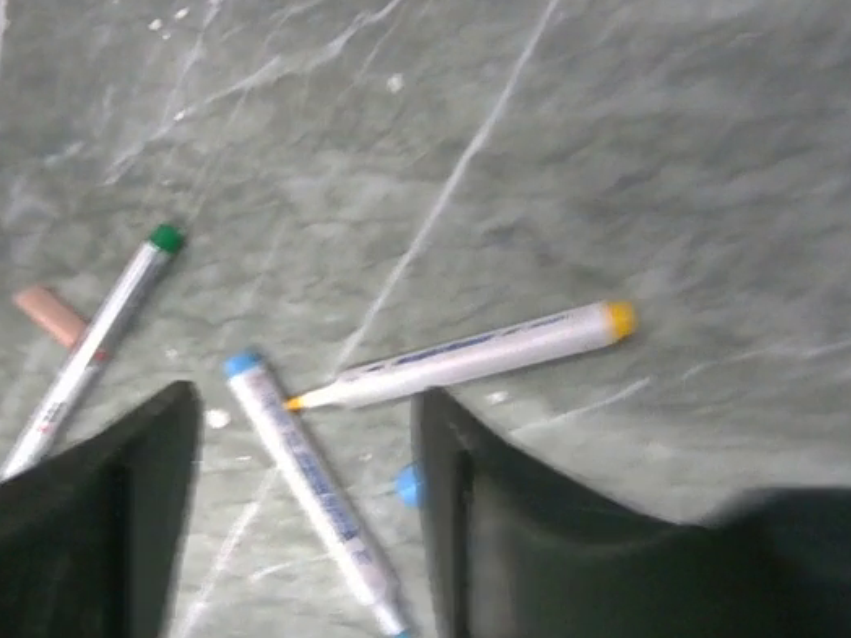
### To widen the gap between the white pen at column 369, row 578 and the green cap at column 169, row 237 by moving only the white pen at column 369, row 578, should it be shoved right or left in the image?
right

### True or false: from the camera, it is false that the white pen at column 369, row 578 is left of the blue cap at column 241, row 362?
true

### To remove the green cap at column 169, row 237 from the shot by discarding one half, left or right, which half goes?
left

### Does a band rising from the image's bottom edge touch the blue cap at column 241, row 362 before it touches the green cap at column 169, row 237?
yes

